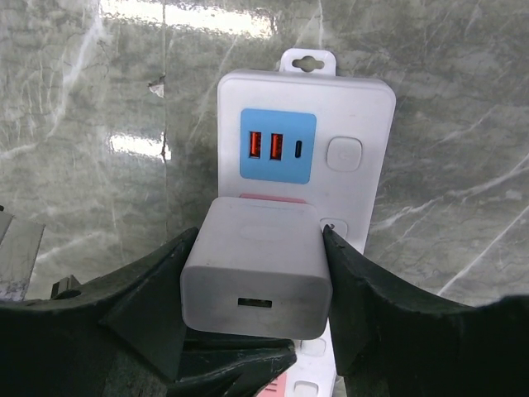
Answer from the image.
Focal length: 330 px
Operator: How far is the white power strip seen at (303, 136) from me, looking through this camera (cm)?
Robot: 14.4 cm
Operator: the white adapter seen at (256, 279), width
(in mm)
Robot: 48 mm
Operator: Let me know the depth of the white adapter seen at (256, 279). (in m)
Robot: 0.107 m
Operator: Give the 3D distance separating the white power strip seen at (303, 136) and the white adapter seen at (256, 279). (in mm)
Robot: 68 mm
